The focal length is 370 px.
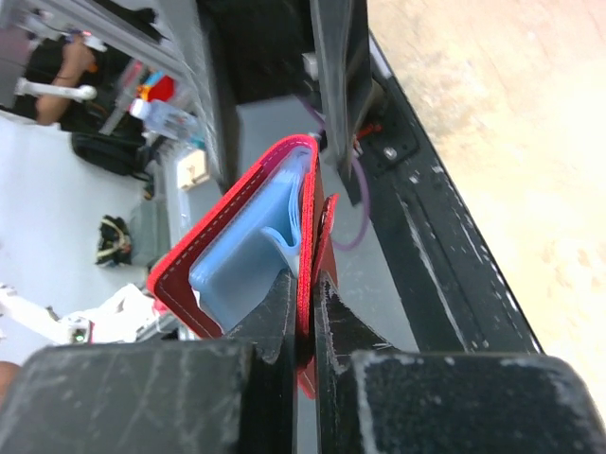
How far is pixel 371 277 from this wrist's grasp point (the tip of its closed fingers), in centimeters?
32.8

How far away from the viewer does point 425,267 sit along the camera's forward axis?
42.0 cm

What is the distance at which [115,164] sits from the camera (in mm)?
2651

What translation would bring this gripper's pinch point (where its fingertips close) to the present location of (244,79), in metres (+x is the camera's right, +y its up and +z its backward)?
(-0.031, 0.094, -0.036)

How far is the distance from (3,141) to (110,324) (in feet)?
7.267

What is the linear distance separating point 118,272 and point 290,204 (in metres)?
2.623

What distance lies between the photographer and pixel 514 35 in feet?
1.340

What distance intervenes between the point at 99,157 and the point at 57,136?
312 millimetres

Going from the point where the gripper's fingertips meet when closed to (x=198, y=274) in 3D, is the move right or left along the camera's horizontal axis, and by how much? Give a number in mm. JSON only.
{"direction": "left", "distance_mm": 33}

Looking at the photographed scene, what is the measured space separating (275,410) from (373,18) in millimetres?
625

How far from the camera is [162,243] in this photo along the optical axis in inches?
97.82

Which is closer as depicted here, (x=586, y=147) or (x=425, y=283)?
(x=586, y=147)

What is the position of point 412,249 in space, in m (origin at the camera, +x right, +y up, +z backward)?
(0.119, -0.019, -0.435)

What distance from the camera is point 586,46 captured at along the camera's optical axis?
359 mm

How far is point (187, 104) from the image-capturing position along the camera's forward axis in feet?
3.380

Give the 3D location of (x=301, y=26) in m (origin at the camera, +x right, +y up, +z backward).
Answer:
(-0.004, 0.097, -0.174)

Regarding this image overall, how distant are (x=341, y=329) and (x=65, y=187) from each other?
2.856m

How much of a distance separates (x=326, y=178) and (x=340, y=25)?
0.420m

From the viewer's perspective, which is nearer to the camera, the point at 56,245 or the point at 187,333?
the point at 187,333

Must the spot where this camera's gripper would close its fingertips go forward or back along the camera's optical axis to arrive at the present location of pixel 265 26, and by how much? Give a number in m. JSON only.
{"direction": "forward", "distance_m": 0.022}

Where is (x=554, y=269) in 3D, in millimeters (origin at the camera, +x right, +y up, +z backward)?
(226, -34, -341)

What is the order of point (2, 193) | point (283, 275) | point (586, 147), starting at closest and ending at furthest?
1. point (283, 275)
2. point (586, 147)
3. point (2, 193)

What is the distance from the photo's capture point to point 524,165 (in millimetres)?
376

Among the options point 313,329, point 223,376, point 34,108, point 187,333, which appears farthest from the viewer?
point 34,108

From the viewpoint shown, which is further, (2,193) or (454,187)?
(2,193)

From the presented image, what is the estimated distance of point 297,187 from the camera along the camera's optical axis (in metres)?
0.132

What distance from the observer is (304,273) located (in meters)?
0.113
